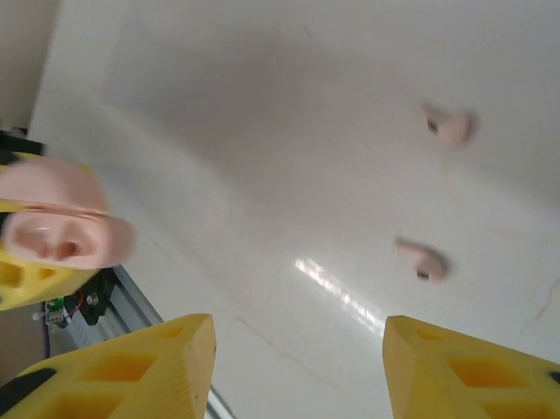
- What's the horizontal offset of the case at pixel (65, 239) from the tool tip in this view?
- left by 9.0 cm
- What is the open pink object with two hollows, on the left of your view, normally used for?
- Storing and charging earbuds
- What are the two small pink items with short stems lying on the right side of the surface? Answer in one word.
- Earbuds
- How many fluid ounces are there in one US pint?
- There are 16 US fluid ounces in one US pint.
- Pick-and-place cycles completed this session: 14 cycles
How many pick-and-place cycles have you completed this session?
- I have completed 14 cycles this session.
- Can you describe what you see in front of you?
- I see a shiny white surface with two small pink earbuds lying on the right. On the left, an open pink case is next to a yellow gripper, and two yellow fingers of my own gripper reach in from the bottom edge. Some metal framing and electronics are visible at the lower left.
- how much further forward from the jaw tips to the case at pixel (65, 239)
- 4.7 cm
